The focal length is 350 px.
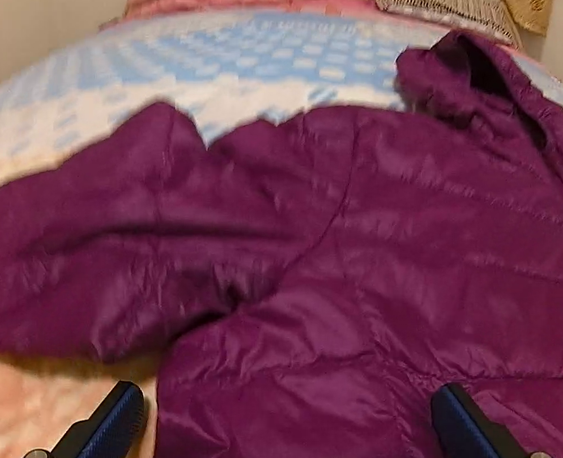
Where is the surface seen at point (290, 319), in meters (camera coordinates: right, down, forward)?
(0.003, 0.029, 0.108)

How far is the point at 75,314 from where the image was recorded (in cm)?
10.9

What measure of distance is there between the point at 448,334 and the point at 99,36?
1.118 m

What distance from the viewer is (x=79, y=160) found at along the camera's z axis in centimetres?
18.0

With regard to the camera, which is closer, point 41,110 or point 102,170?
point 102,170

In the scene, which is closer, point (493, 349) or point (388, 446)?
point (388, 446)

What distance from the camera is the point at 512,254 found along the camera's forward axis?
0.146m

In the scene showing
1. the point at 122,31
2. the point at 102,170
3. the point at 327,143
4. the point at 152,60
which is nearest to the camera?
the point at 102,170

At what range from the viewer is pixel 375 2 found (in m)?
1.123

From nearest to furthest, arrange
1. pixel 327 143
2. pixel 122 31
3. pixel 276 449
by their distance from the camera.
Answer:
pixel 276 449 → pixel 327 143 → pixel 122 31

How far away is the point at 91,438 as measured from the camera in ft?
0.219

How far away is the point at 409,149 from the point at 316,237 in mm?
107

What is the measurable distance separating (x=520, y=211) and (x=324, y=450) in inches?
7.12

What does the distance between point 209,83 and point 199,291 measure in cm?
30.2

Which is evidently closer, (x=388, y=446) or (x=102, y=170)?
(x=388, y=446)

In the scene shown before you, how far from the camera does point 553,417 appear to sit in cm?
8.3

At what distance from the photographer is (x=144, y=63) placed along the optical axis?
45.1 centimetres

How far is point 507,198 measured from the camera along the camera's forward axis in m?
0.184

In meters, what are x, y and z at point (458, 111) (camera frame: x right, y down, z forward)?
(0.140, -0.100, 0.247)

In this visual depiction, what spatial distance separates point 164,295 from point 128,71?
0.435 m

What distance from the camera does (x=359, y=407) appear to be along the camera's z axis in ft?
0.292

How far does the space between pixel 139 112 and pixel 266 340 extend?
166 mm

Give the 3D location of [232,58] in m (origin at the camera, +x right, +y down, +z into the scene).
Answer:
(-0.066, -0.234, 0.433)
